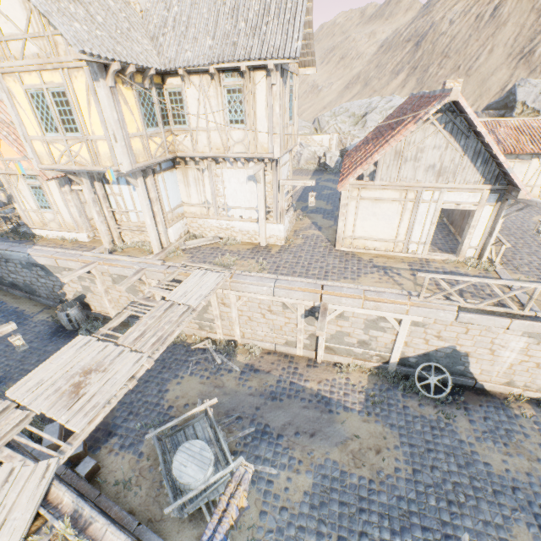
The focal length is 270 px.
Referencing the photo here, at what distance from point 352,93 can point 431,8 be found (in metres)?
25.5

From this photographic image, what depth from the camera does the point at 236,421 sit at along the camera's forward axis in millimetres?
9141

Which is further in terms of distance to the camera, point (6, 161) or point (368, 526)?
point (6, 161)

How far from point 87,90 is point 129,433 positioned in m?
10.8

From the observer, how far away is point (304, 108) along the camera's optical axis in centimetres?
7281

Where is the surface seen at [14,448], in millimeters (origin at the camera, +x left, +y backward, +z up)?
(5125, -5422, -3567)

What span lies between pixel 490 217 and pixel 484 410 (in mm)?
6900

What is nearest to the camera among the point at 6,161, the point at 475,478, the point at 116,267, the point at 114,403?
the point at 114,403

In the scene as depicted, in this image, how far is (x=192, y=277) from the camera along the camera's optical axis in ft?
33.9

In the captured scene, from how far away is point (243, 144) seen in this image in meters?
10.8

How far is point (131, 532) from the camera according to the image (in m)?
6.50

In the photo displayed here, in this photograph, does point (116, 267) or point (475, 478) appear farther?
point (116, 267)

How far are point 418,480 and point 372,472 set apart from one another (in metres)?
1.25

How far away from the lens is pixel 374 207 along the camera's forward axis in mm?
11133

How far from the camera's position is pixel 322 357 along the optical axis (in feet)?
36.6

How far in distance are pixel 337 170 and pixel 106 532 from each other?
27.7 meters

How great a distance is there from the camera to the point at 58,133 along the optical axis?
30.0 ft

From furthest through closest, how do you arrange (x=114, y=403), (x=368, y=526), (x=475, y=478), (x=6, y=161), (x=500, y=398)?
1. (x=6, y=161)
2. (x=500, y=398)
3. (x=475, y=478)
4. (x=368, y=526)
5. (x=114, y=403)

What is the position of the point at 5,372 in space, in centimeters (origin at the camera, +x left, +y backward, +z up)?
(1091, -1114, -420)

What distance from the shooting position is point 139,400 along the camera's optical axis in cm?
991

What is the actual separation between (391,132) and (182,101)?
8.22 metres

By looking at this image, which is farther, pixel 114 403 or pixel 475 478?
pixel 475 478

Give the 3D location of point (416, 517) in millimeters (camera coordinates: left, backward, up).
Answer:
(-3725, -6910, -6316)
